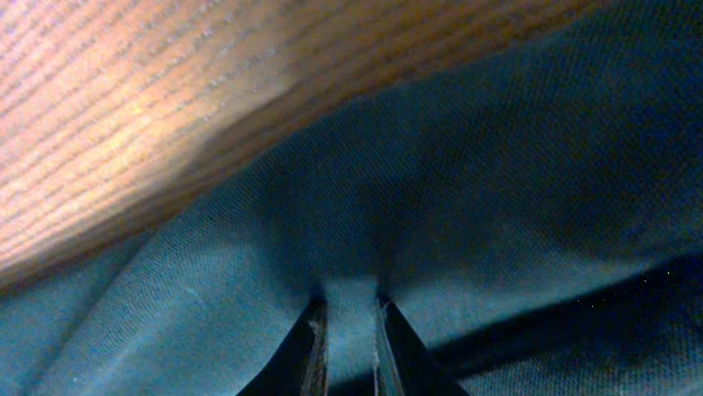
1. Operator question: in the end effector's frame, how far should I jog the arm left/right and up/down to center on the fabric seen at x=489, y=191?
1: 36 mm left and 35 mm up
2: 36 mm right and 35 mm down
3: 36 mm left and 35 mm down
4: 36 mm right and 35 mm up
4
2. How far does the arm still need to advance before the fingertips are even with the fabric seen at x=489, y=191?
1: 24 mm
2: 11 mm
2
